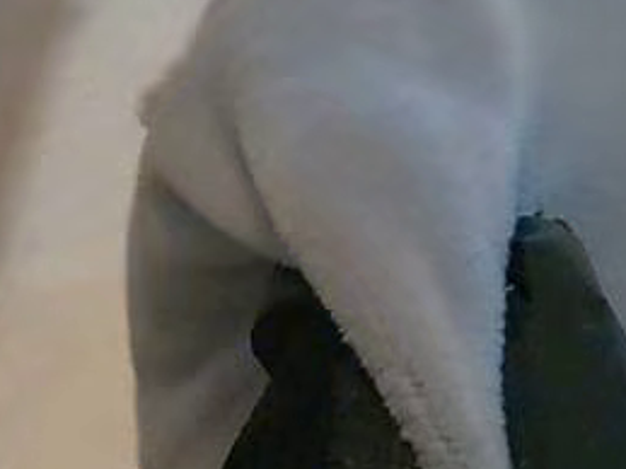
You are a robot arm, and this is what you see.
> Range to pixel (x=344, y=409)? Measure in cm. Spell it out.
Seven centimetres
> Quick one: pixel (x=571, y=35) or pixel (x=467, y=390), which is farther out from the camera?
Pixel (x=571, y=35)
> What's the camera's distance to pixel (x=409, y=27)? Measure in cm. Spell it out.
Ten centimetres
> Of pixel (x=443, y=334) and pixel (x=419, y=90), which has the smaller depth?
Pixel (x=443, y=334)
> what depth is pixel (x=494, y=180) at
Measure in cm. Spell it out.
Eight centimetres
